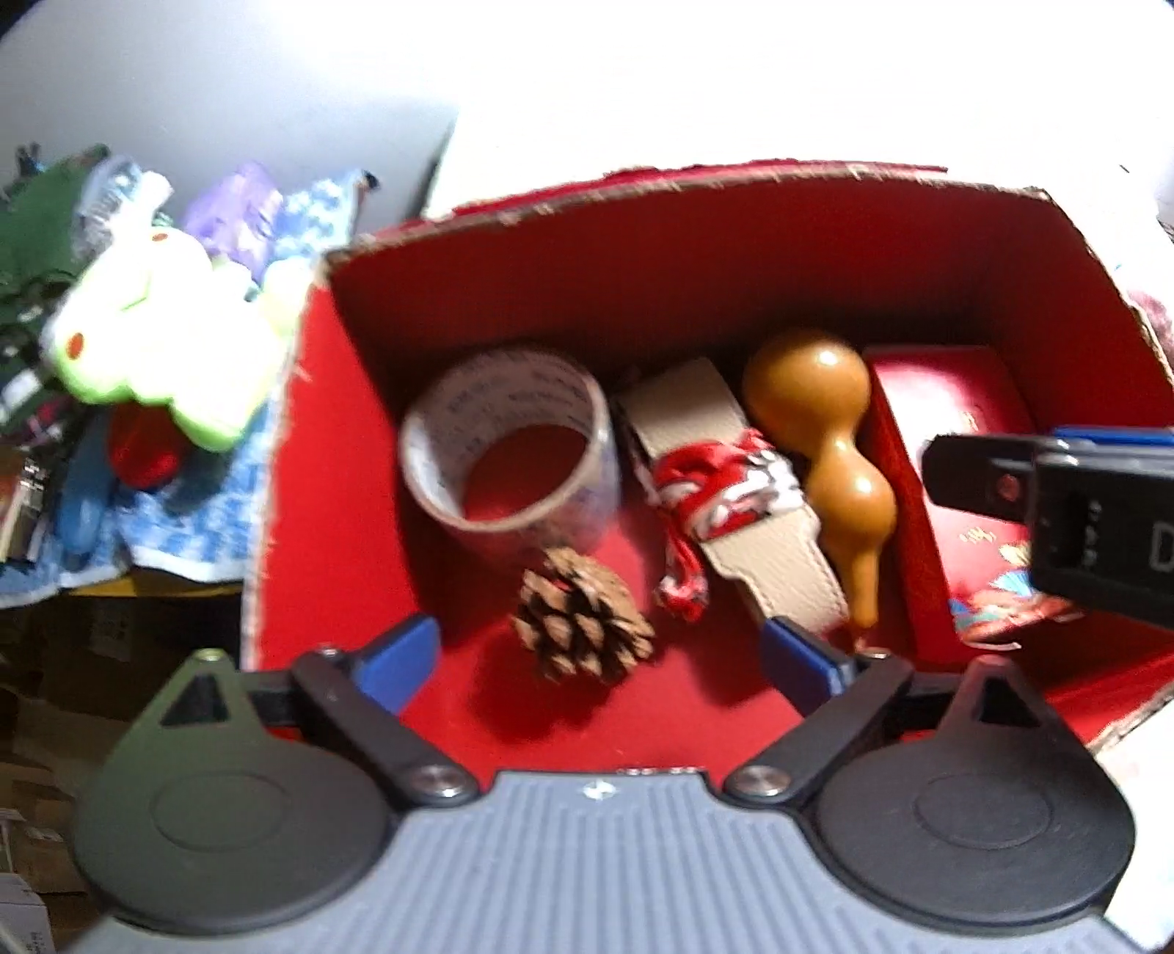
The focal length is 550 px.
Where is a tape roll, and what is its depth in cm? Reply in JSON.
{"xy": [503, 392], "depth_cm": 24.0}
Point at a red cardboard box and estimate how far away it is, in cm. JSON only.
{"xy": [650, 269], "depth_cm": 18.8}
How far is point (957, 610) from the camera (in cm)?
16.4
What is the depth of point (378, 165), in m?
0.509
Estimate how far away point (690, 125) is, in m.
0.381
